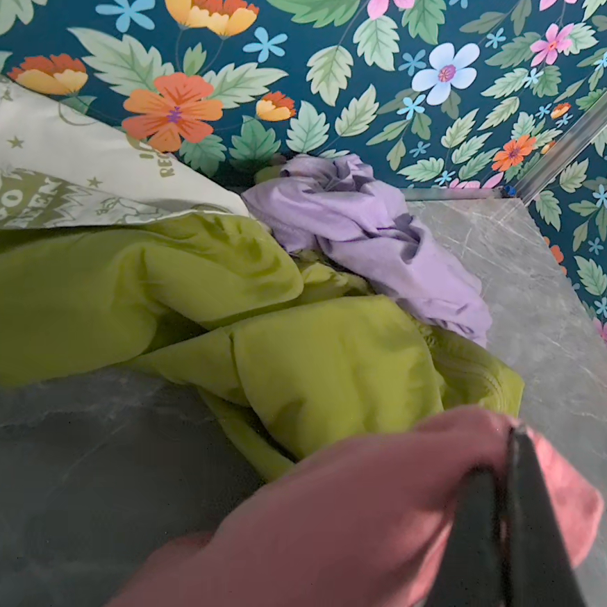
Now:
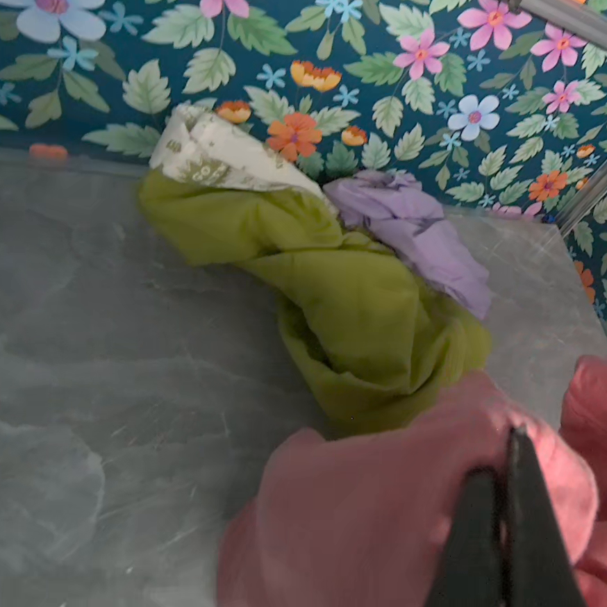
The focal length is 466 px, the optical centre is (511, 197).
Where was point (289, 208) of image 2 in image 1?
[200, 245]
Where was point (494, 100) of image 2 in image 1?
[474, 49]
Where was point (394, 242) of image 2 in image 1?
[372, 271]
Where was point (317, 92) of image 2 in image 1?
[216, 39]
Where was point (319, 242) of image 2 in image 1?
[267, 297]
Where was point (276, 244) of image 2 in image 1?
[190, 315]
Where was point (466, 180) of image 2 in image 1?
[424, 155]
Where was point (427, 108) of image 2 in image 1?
[387, 62]
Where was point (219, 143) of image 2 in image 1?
[33, 140]
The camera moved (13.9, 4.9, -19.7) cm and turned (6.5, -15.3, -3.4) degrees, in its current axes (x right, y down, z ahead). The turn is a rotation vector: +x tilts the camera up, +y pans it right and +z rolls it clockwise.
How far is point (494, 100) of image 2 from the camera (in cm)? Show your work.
Match in image 1: (474, 49)
Lens distortion: small, but non-square pixels can throw off triangulation
Depth ≈ 74.9 cm
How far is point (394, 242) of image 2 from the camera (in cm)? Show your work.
Match in image 1: (372, 271)
Lens distortion: small
Without the rotation = (372, 271) rotated by (-6.5, 15.3, 3.4) degrees = (493, 318)
Parallax in x = 493 - 394 = 99 px
Pixels from centre = 493 - 511 = -18 px
Depth = (focal length · move right - pixels from centre · move ahead) / parallax = (466 · 13.9 - (-18) · (-19.7)) / 99 = (6477.4 - 354.6) / 99 = 6122.8 / 99 = 61.8 cm
